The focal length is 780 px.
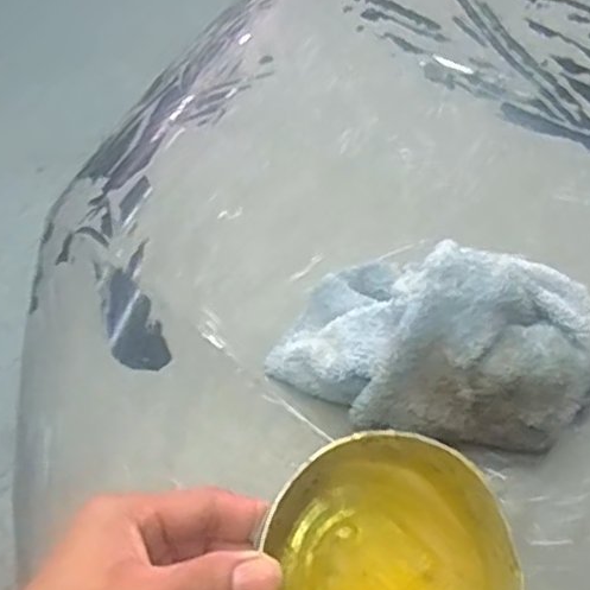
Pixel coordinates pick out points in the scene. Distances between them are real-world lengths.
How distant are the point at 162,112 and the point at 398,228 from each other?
25.7cm

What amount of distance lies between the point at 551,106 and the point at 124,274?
36.3 cm

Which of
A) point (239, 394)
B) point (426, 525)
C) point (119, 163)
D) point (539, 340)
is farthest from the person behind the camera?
point (119, 163)

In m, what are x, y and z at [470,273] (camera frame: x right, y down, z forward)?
(0.099, -0.012, 0.436)

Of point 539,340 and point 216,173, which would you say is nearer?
point 539,340

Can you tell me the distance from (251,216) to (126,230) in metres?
0.104

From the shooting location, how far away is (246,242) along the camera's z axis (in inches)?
22.41

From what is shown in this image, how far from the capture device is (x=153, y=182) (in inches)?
24.88

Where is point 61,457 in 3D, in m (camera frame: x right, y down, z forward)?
(-0.151, 0.105, 0.519)

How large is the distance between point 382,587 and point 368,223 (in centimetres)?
28.6

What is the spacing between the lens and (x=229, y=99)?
2.171 ft

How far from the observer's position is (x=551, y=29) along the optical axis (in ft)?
2.214

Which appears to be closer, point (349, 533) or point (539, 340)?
point (349, 533)

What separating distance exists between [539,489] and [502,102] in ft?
1.042

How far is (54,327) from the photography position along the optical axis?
0.577 meters

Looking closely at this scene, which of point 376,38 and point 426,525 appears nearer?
point 426,525

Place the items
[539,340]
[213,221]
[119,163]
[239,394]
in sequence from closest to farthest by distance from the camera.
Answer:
[539,340] → [239,394] → [213,221] → [119,163]

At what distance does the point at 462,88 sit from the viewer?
632mm

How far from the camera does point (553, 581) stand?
43.4cm

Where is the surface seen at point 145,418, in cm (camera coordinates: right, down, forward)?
(-9.7, 8.0, 51.5)

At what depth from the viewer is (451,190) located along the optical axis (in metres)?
0.575

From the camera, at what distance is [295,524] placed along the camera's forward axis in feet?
1.146

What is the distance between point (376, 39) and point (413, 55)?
1.49 inches
